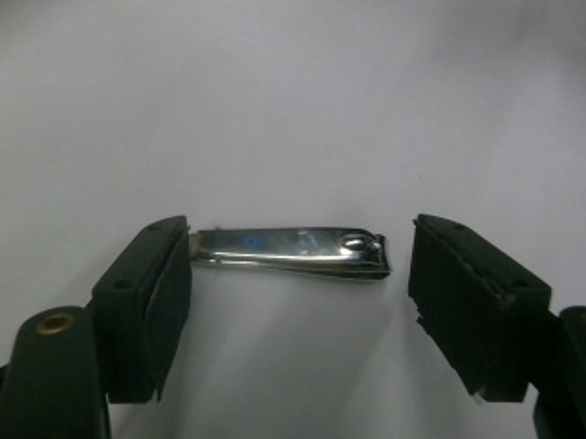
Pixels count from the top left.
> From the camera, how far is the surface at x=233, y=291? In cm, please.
About 10.9 cm from the camera.
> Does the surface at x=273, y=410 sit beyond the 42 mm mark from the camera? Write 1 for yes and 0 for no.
1
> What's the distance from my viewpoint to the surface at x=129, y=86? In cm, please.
About 13.9 cm.
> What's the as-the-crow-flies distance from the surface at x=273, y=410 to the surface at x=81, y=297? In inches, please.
I get 2.3 in.
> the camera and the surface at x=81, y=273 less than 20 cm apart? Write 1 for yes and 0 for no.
1
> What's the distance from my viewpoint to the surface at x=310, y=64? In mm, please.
Around 162 mm.
